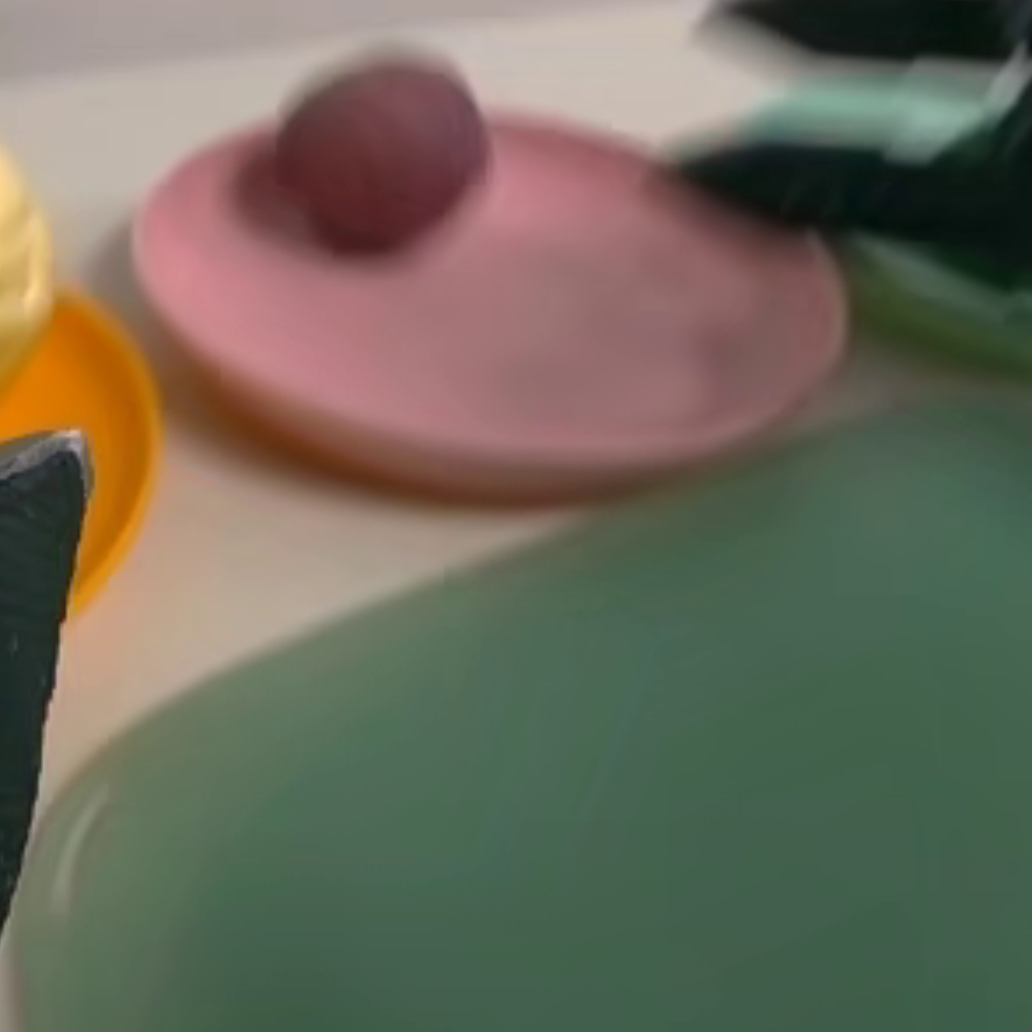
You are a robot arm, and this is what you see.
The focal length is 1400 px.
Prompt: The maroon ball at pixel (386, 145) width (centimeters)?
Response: Somewhere near 5.9cm.

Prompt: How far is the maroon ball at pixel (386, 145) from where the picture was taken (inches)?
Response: Around 15.4in.

